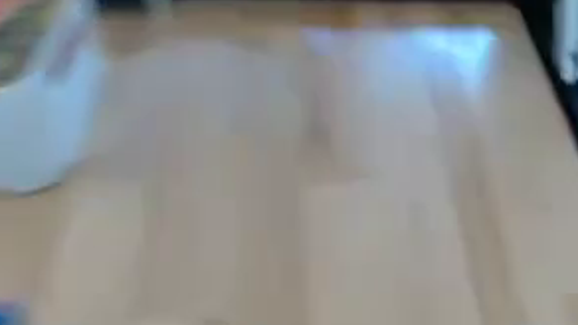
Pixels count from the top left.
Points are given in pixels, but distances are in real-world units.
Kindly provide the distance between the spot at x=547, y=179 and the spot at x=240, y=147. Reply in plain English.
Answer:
Somewhere around 8.0 inches.
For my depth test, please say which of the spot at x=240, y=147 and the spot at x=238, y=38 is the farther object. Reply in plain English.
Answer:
It's the spot at x=238, y=38.
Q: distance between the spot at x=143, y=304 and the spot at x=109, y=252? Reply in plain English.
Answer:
They're about 1.7 inches apart.
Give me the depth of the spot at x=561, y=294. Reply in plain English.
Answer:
Its depth is about 13.7 inches.
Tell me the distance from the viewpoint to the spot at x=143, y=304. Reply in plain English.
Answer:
Somewhere near 13.6 inches.
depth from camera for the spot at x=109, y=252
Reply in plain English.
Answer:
Maybe 14.6 inches.
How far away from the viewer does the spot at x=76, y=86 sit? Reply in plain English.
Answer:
Around 16.7 inches.
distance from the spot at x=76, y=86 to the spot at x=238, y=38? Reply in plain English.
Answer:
About 5.6 inches.
